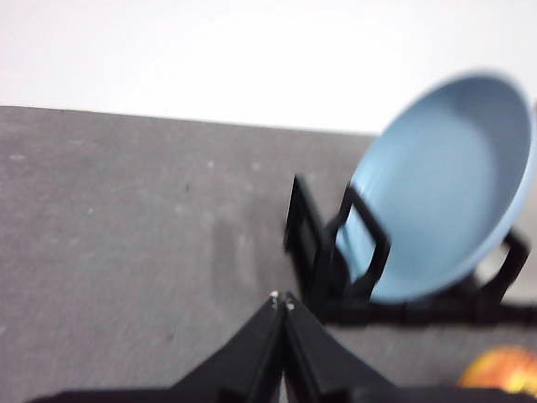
Query: Are the gripper and the blue plate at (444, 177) aligned to within 2 inches?
Result: no
Query: How far does the TCP still need to travel forward to reach the level of the blue plate?
Result: approx. 9.7 inches
